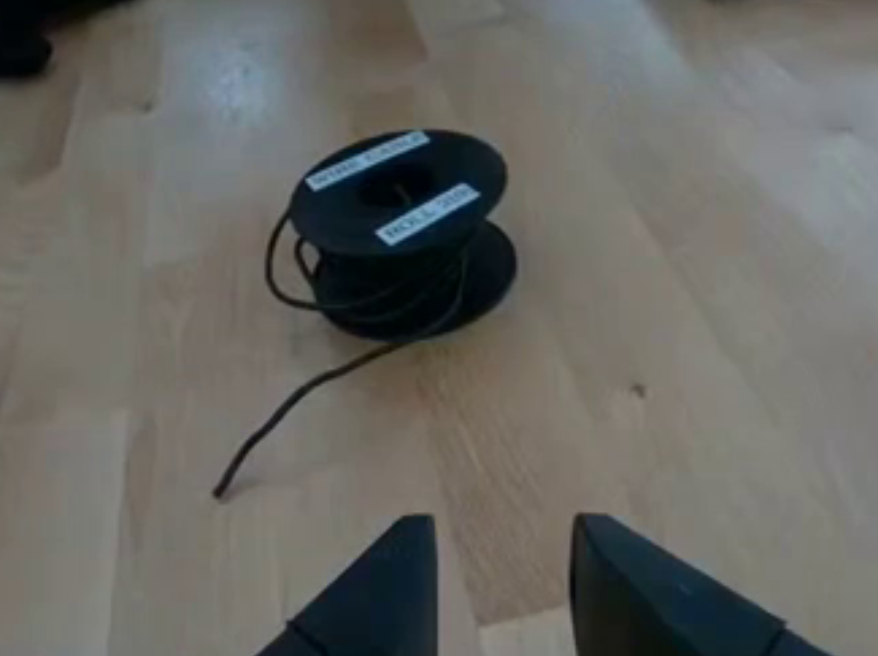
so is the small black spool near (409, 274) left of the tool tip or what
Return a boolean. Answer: True
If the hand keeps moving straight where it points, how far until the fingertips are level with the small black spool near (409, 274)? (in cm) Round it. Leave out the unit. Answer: 15
